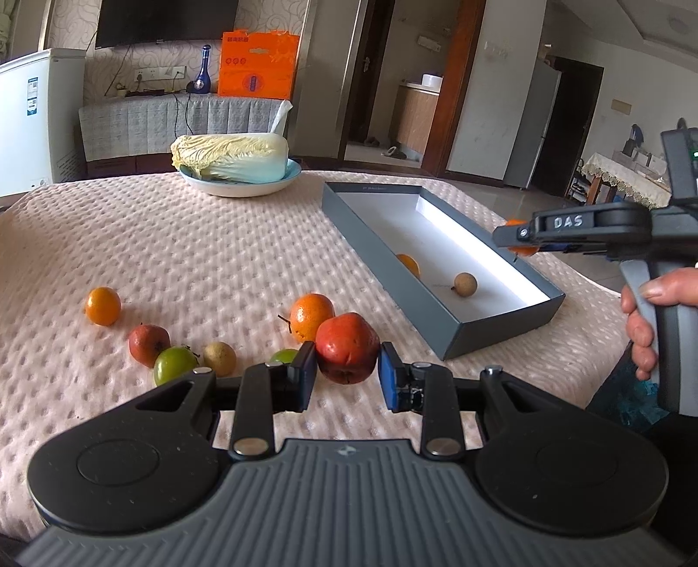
* **d(the napa cabbage @ x=231, y=157, the small red fruit @ x=148, y=345) (inches):** 13.9
* **estimated 3D distance, the box @ x=441, y=323 to the blue-rimmed bowl @ x=244, y=186 (inches):** 12.7
* **closer: point x=80, y=244 or the box @ x=441, y=323:** box @ x=441, y=323
* **the blue-rimmed bowl @ x=244, y=186 range from camera (inches):** 16.8
* **the small red fruit @ x=148, y=345 observed depth (inches):** 7.2
* **the napa cabbage @ x=231, y=157 distance from viewpoint (inches):** 17.8
* **point x=552, y=379 observed depth (inches):** 8.9
* **farther item, the brown longan @ x=219, y=358 vs point x=135, y=56:** point x=135, y=56
